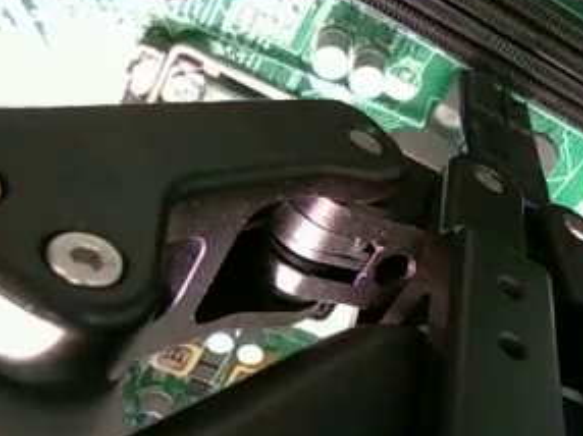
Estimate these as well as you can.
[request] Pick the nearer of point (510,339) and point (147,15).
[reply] Point (510,339)
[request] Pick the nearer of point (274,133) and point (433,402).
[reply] Point (433,402)
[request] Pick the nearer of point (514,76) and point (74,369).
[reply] Point (74,369)
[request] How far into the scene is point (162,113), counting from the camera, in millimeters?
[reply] 105mm
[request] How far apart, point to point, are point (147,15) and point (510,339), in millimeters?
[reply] 93mm
